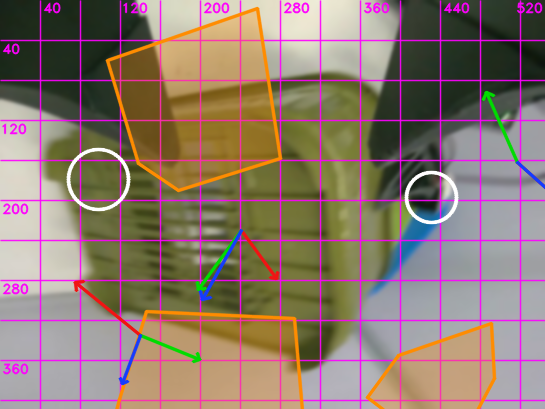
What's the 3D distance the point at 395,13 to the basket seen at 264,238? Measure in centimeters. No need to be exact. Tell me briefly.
About 55 cm, straight-line.
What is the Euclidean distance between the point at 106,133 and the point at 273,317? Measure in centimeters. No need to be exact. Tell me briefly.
About 26 cm.
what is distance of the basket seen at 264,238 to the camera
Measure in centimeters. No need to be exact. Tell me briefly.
29 cm, roughly.
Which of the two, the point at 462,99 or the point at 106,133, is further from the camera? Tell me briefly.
Looks like the point at 106,133.
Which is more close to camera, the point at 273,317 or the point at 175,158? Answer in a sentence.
It looks like the point at 175,158 is nearer.
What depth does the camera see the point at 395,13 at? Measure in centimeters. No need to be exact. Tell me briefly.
60 cm, roughly.
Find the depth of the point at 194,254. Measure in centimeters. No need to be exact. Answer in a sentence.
It's about 32 cm away.
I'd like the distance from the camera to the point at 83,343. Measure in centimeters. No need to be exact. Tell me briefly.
Close to 60 cm.
